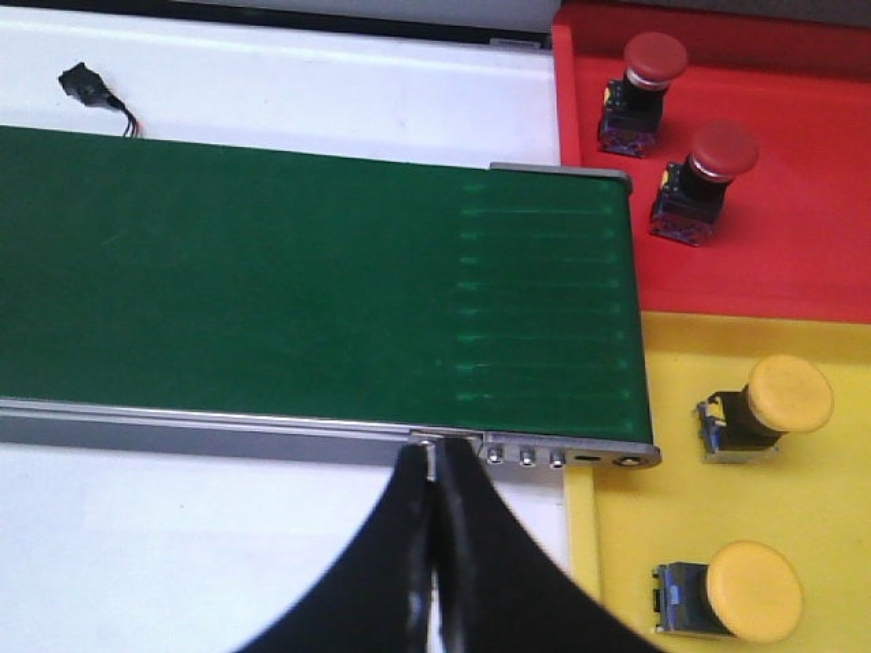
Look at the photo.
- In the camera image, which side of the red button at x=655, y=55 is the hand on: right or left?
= left
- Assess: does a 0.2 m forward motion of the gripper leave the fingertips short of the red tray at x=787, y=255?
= yes
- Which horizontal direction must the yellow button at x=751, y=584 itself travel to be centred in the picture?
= left
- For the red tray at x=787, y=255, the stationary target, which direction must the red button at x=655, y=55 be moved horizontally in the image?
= right
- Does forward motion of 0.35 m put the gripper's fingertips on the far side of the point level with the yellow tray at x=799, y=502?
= yes
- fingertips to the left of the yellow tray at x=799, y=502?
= yes
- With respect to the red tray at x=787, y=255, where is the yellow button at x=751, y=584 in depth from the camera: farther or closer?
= closer
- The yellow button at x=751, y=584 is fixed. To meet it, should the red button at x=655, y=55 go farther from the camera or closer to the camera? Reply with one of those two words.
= closer
